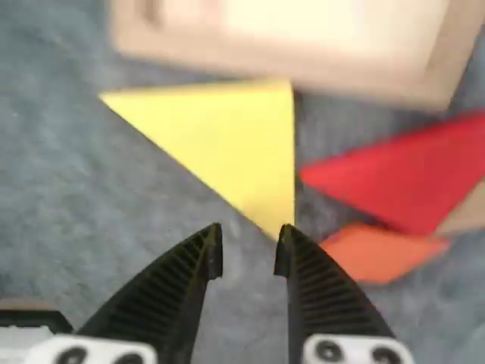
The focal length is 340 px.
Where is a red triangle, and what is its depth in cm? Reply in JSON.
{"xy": [408, 180], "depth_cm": 14.5}
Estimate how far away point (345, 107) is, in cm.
14.4
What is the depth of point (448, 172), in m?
0.143
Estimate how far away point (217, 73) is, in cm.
13.5
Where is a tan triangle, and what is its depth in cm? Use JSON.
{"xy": [467, 216], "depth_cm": 16.0}
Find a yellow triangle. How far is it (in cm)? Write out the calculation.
Location: (229, 132)
Endpoints: (189, 169), (259, 81)
Apparent size = sqrt((259 - 189)**2 + (169 - 81)**2) = 112 px
Actual size ~ 4.5 cm
Depth = focal length * actual size / apparent size = 340 * 4.5 / 112 = 13.7 cm
